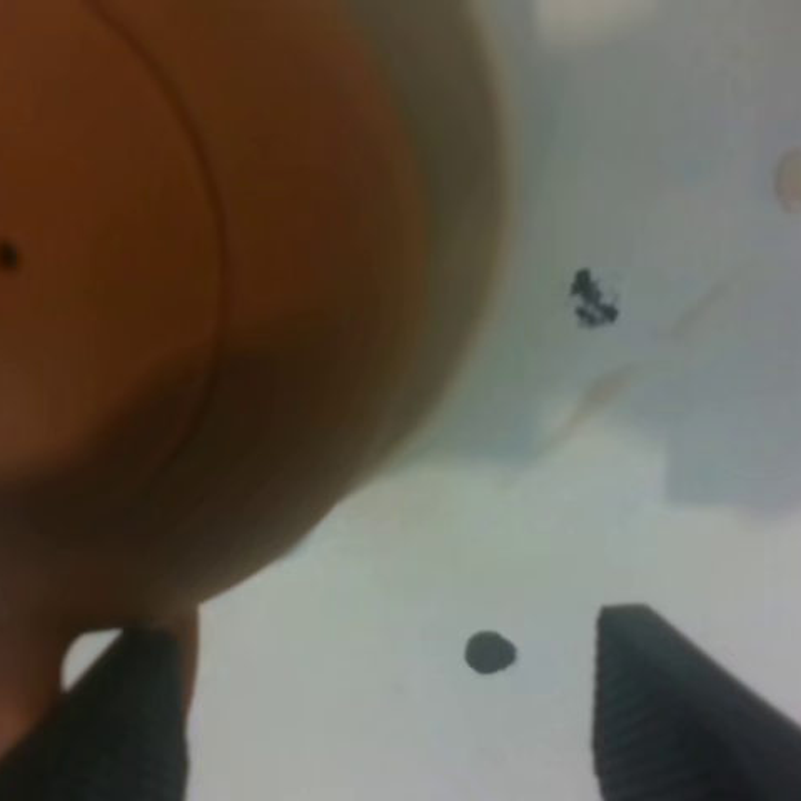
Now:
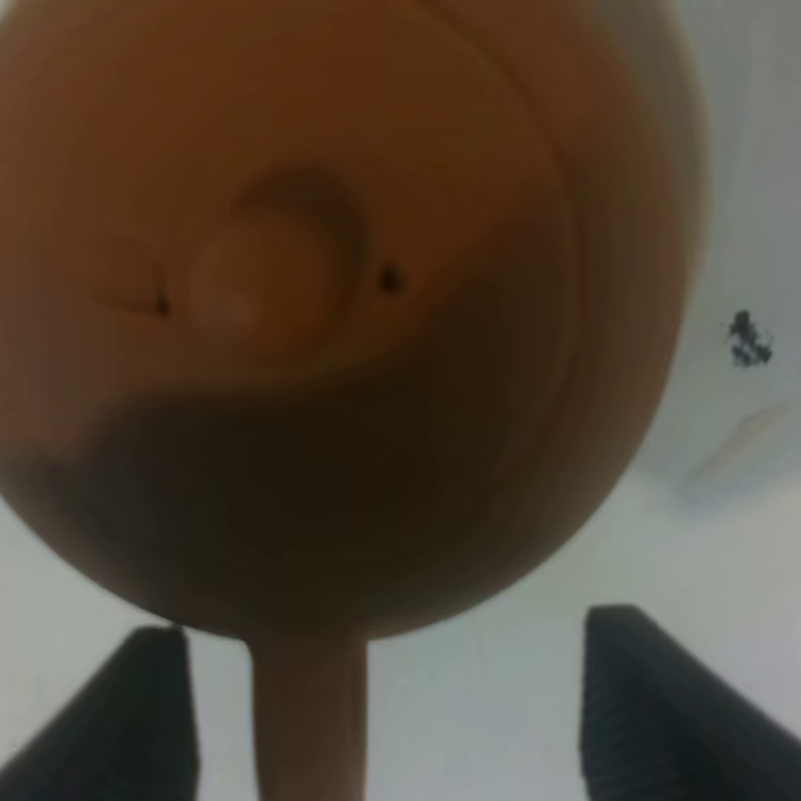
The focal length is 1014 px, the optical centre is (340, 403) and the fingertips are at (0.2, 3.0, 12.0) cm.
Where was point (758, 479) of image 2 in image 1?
[615, 445]
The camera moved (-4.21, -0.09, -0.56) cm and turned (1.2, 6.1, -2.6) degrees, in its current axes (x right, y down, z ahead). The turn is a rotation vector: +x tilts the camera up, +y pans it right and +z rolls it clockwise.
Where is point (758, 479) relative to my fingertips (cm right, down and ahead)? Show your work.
Match in image 1: (615, 445)
Lens distortion: small
Corrected for the turn = (615, 445) rotated by (-1.2, -6.1, 2.6) degrees = (500, 475)
Disparity in x = 500 - 758 = -258 px
Pixels from centre = 500 - 340 = 160 px
Depth = (focal length × move right - pixels from centre × move ahead) / disparity = (1014 × (-4.21) - 160 × (-0.56)) / (-258) = (-4268.94 - (-89.6)) / (-258) = -4179.34 / (-258) = 16.2 cm
Right of the camera = (x - centre x) × depth / focal length = (758 - 340) × 16.2 / 1014 = 6.7 cm
Down from the camera = (y - centre y) × depth / focal length = (479 - 403) × 16.2 / 1014 = 1.2 cm
Offset = (right, down, depth) - fingertips = (6.7, 1.2, 16.2) - (0.2, 3.0, 12.0) = (6.5, -1.8, 4.2) cm
Would closing now pinch that exact spot? no
